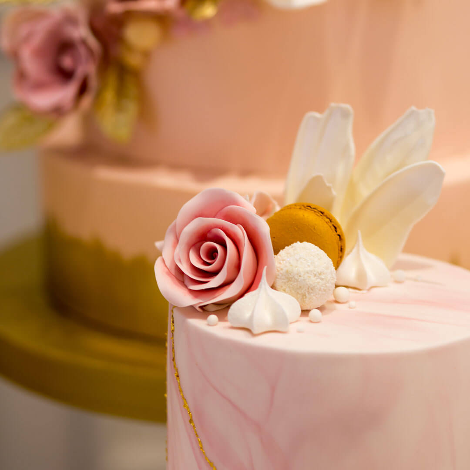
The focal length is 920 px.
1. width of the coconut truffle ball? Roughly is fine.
Approx. 3 cm.
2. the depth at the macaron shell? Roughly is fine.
Approx. 48 cm.
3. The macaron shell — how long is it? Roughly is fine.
Approx. 4 cm.
